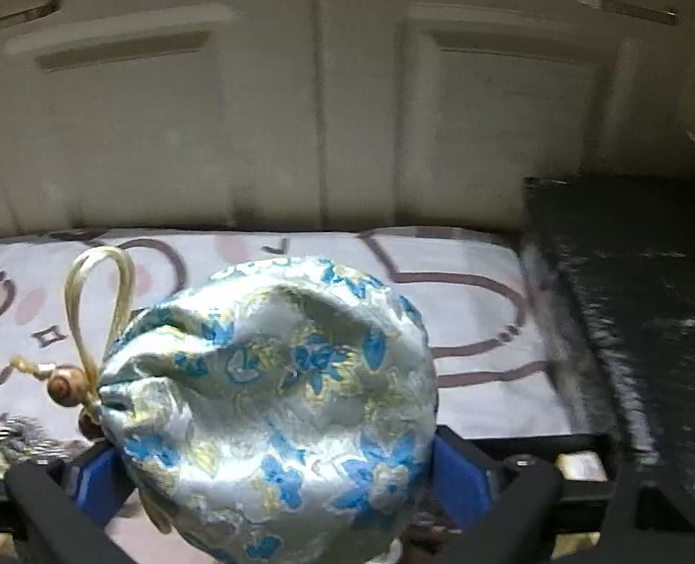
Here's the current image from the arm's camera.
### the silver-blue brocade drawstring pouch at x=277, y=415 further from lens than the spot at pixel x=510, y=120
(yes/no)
No.

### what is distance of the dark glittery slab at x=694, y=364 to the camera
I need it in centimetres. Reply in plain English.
From the viewpoint of this photo, the dark glittery slab at x=694, y=364 is 31.5 cm away.

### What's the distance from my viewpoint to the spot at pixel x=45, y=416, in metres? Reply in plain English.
Along the camera's viewing axis, the spot at pixel x=45, y=416 is 0.362 m out.

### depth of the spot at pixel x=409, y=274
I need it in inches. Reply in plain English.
Measured from the camera, the spot at pixel x=409, y=274 is 19.3 in away.

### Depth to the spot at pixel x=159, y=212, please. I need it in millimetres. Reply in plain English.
From the viewpoint of this photo, the spot at pixel x=159, y=212 is 531 mm away.

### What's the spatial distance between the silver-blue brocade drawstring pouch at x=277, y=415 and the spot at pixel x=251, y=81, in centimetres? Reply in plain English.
The estimated distance from the spot at pixel x=251, y=81 to the silver-blue brocade drawstring pouch at x=277, y=415 is 38.6 cm.

